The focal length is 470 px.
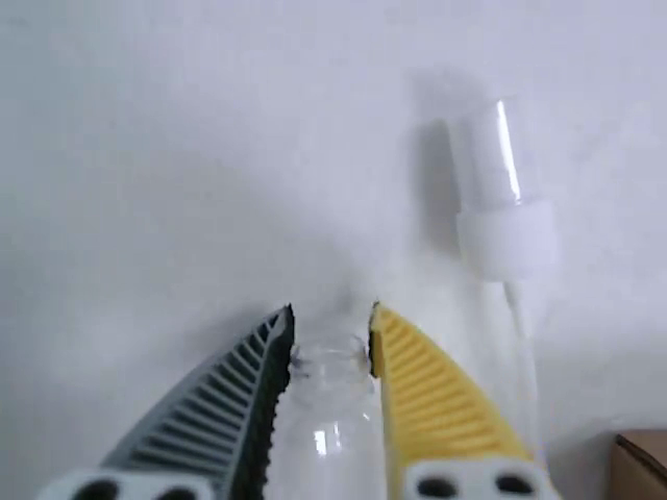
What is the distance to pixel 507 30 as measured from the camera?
5.31 inches

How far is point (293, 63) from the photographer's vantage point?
0.447 feet

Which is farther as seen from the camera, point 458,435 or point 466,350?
point 466,350

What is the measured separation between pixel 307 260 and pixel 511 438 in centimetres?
7.8

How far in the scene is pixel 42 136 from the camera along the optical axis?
0.14 m

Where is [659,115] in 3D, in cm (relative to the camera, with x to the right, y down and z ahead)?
(9.6, -4.0, 13.8)

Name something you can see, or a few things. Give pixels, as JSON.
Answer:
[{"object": "bottle", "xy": [325, 439]}]

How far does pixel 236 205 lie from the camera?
143 mm

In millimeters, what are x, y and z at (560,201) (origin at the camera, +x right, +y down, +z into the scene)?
(68, -15, 142)

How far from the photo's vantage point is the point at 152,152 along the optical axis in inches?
5.48

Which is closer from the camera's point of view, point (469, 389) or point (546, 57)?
point (469, 389)

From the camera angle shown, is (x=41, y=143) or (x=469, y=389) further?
(x=41, y=143)

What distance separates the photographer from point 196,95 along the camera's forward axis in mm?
137

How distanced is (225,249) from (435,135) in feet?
0.24

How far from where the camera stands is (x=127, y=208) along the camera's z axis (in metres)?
0.14

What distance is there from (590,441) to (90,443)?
0.538ft

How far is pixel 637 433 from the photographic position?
0.494 ft
